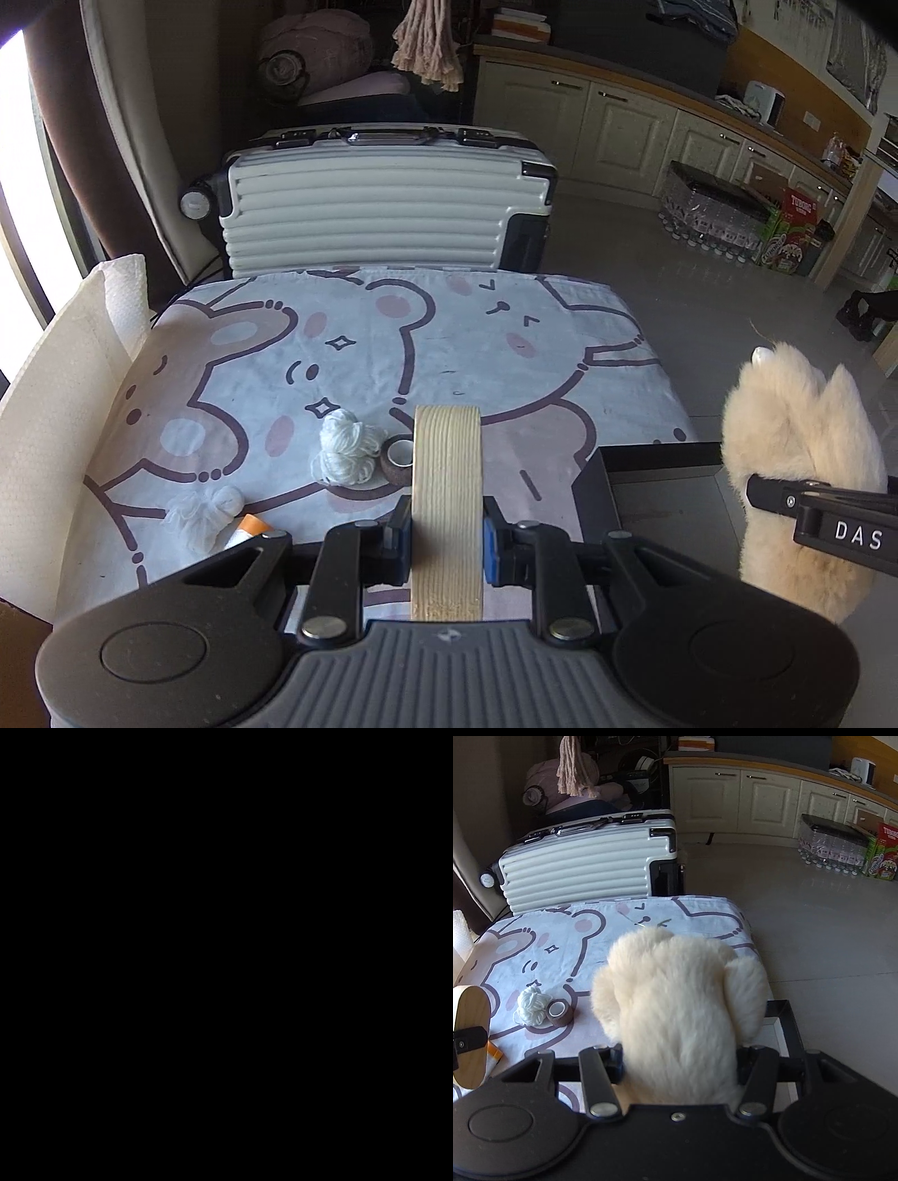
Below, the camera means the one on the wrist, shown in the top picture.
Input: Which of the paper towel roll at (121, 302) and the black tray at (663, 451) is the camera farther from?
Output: The paper towel roll is further.
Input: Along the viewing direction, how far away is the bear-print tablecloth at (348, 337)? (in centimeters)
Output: 49.3 cm or so.
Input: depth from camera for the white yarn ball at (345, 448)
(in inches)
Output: I'd say 13.5 in.
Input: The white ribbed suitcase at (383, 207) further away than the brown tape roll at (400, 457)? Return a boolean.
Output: True
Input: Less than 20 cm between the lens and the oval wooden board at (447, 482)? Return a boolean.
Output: True
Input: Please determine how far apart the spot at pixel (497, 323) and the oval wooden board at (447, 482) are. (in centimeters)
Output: Straight line: 42.5 cm.
